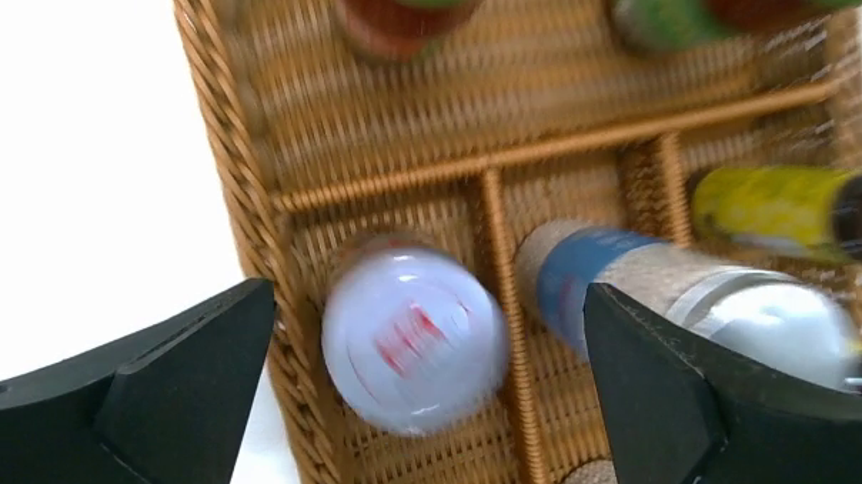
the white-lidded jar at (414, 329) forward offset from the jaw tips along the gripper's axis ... 14 millimeters
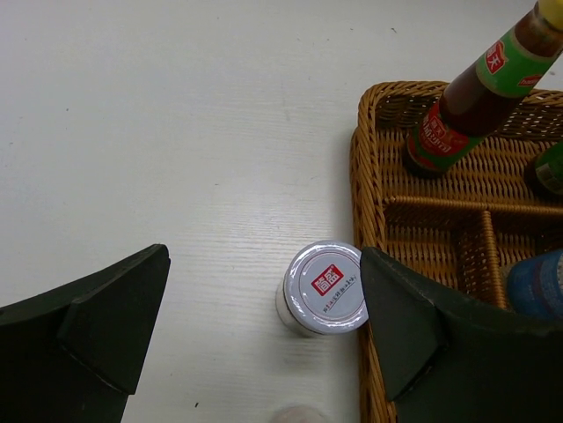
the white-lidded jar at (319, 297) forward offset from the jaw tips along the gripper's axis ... 17 millimeters
